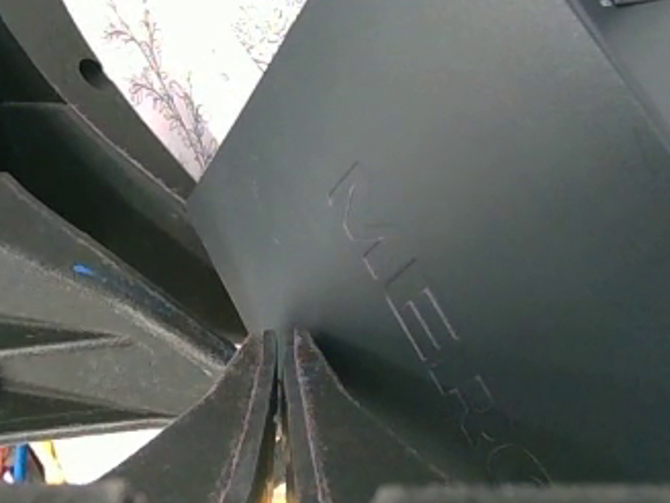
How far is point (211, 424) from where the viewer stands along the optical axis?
9.7cm

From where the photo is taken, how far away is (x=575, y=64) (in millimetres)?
90

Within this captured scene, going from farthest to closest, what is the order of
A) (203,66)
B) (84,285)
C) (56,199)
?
(203,66)
(56,199)
(84,285)

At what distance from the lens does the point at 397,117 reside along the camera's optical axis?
114 millimetres

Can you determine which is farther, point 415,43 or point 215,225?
point 215,225

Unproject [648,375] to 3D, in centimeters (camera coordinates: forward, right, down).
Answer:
(9.5, 3.6, 1.4)

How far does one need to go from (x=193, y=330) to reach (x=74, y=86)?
60mm

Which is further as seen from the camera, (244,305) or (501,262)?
(244,305)

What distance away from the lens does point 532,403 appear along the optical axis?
110 millimetres

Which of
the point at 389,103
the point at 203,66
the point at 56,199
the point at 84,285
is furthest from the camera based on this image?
the point at 203,66

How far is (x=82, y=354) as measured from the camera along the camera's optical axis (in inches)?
6.51

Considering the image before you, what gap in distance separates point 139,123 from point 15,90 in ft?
0.09

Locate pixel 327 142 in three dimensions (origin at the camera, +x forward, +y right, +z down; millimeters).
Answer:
(128, -1, -17)

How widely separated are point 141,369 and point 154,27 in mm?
98

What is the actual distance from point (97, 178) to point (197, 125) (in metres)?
0.04

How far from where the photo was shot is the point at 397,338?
12.9cm

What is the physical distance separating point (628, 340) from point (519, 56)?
0.04 metres

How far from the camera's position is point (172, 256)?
0.569 feet

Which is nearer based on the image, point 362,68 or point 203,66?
point 362,68

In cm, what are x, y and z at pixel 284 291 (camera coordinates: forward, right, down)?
(15.1, -1.0, 0.7)

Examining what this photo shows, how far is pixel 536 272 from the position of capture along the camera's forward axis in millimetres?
103

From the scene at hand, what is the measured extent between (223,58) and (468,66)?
10.0 centimetres

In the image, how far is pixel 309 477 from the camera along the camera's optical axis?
84 mm
